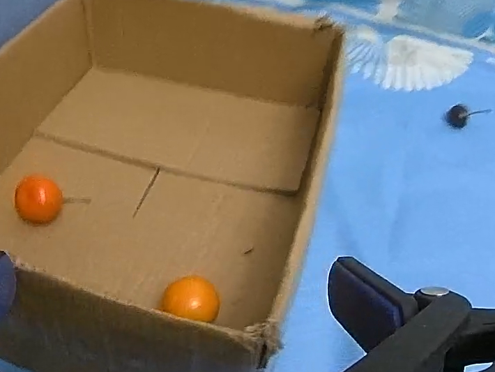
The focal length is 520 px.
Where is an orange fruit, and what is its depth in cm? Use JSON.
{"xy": [190, 297], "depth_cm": 31.8}
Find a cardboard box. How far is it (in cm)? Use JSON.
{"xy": [178, 121], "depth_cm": 51.4}
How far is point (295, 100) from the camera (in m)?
0.523
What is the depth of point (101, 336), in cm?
26.9
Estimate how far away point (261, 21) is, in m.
0.486
